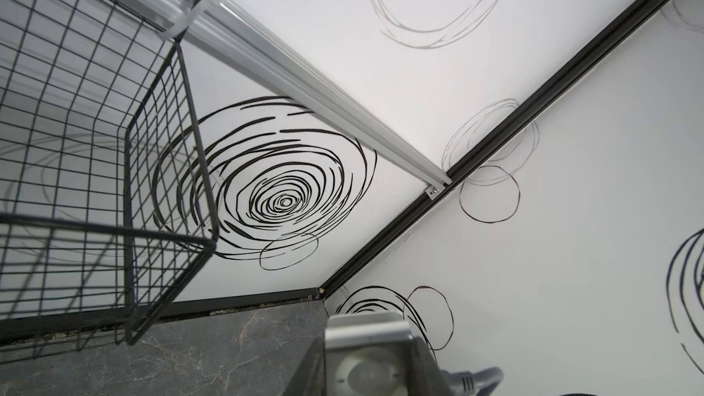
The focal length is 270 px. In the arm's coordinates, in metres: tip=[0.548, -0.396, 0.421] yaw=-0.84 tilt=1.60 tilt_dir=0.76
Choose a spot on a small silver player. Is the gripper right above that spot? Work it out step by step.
Small silver player: pixel (367, 370)
Going straight down, the gripper lands at: (368, 346)
Offset right in the image ≈ -0.004 m
Offset up in the image ≈ -0.012 m
Image right, in the arm's axes = (cos(yaw), sin(yaw)) = (cos(-0.84), sin(-0.84)) = (0.667, -0.745)
Image up, in the arm's axes = (-sin(yaw), cos(yaw)) = (0.745, 0.667)
Move = offset right × image right + offset up × image up = -0.004 × (0.667, -0.745) + (-0.012) × (0.745, 0.667) = (-0.012, -0.005) m
Goal = tip + move = (0.548, -0.396) + (-0.012, -0.005) = (0.536, -0.401) m
Length of the move = √((-0.012)² + (-0.005)²) = 0.013 m
Lined up (within 0.02 m)? 0.013 < 0.02, so yes
